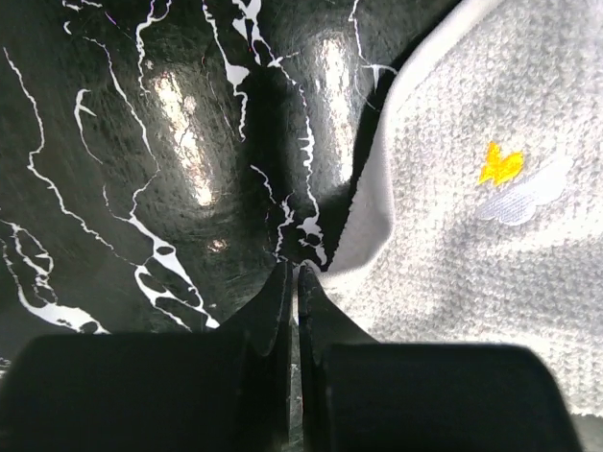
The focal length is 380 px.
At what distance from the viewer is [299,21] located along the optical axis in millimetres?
131

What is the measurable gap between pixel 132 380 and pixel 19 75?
0.14m

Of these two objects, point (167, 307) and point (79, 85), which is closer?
point (79, 85)

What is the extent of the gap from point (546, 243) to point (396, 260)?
0.203ft

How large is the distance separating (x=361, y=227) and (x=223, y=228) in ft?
0.20

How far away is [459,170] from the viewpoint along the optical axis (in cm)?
15.0

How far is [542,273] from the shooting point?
0.16m

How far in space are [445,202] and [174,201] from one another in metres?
0.11

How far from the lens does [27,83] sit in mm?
132

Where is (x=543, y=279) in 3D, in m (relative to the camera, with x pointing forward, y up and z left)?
(0.156, -0.023, -0.103)

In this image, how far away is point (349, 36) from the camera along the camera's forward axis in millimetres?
134

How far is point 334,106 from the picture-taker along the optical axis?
0.476ft

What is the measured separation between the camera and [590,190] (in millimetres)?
143

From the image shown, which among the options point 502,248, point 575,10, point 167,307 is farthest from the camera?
point 167,307

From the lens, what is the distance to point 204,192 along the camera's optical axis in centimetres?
15.7

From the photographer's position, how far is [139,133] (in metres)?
0.14

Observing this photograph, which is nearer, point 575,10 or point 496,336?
point 575,10

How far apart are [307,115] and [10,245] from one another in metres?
0.14

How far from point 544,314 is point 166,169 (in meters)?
0.17

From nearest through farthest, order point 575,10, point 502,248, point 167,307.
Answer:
point 575,10 < point 502,248 < point 167,307

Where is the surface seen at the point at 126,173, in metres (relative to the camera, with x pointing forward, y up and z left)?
(0.150, 0.021, 0.070)

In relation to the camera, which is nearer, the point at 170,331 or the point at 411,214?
the point at 411,214

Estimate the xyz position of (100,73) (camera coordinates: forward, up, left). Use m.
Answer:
(0.132, 0.054, 0.071)
